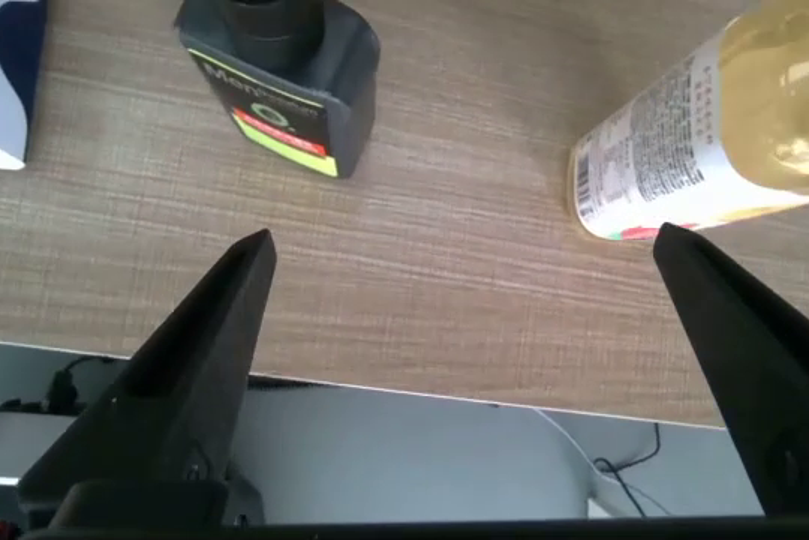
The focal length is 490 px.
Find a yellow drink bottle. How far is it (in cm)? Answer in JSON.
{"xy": [763, 132], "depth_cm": 14.8}
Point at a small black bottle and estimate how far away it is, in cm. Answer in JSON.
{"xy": [283, 53], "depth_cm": 14.8}
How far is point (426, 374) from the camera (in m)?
0.257
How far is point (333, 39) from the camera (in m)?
0.155
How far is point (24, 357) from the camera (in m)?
0.873
